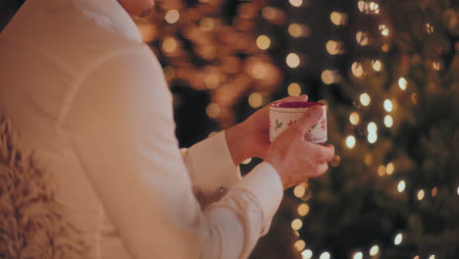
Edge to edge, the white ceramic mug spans 8.7cm.
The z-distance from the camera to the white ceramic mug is 115.1cm.
